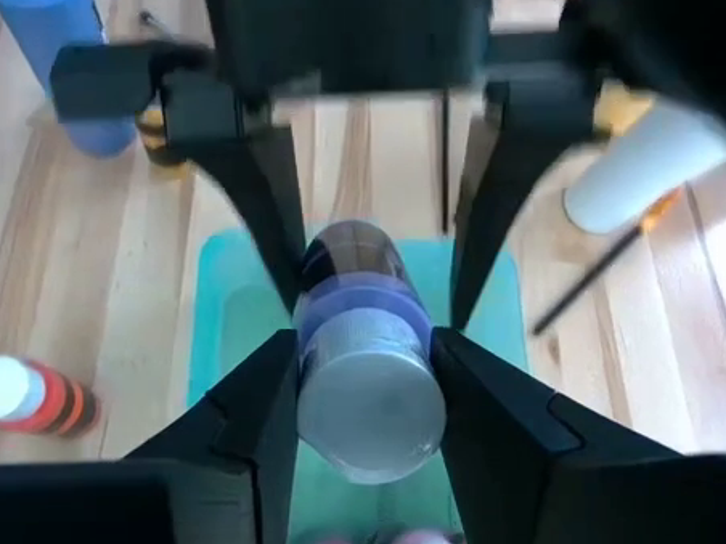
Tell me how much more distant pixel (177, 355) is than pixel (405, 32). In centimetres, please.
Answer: 24.3
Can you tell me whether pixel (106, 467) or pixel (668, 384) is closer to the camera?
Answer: pixel (106, 467)
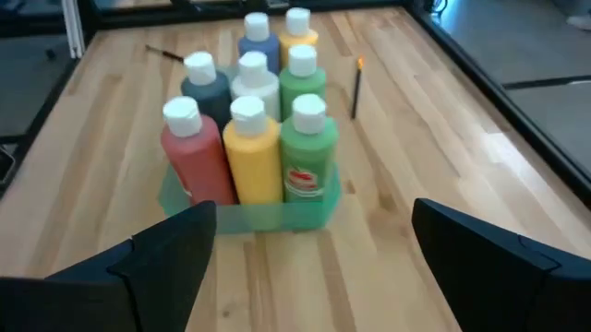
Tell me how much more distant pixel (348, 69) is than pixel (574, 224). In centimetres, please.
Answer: 21.2
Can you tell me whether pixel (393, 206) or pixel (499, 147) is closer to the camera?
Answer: pixel (393, 206)
